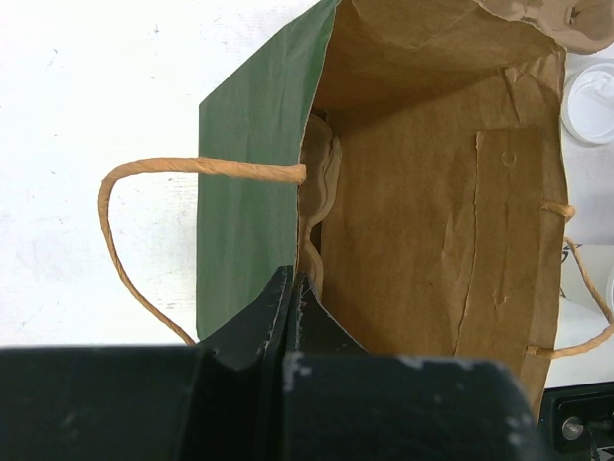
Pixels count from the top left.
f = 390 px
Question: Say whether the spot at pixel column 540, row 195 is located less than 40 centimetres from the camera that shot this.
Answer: Yes

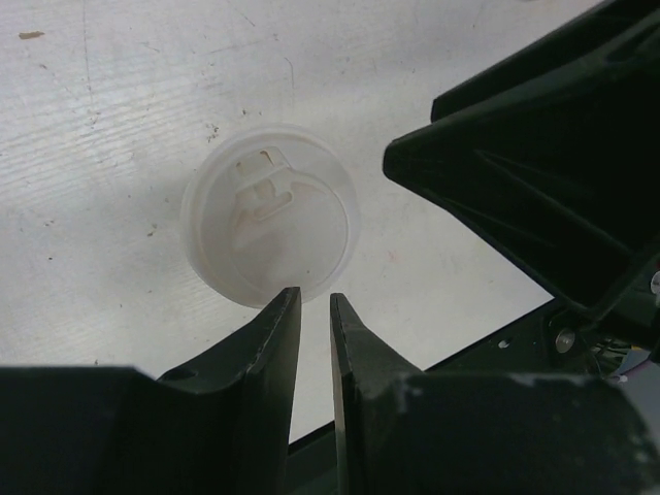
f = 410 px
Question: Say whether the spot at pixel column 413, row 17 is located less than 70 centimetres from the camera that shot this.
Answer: Yes

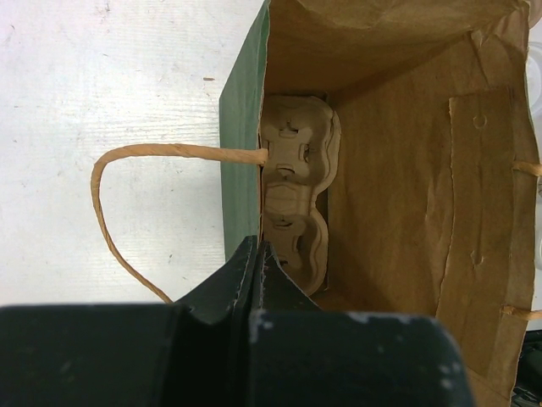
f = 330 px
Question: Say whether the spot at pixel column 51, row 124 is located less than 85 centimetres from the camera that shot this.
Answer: Yes

